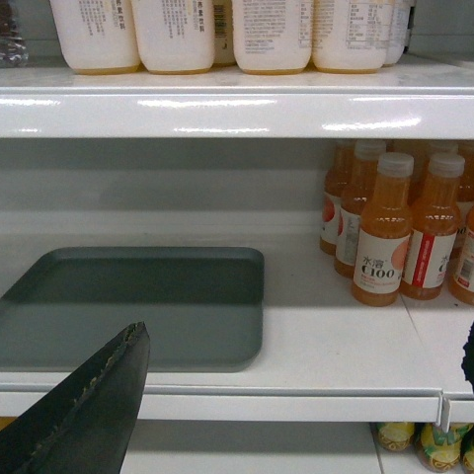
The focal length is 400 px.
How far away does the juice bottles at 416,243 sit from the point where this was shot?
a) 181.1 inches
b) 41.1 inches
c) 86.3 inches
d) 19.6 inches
d)
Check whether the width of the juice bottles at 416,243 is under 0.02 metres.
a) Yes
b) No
b)
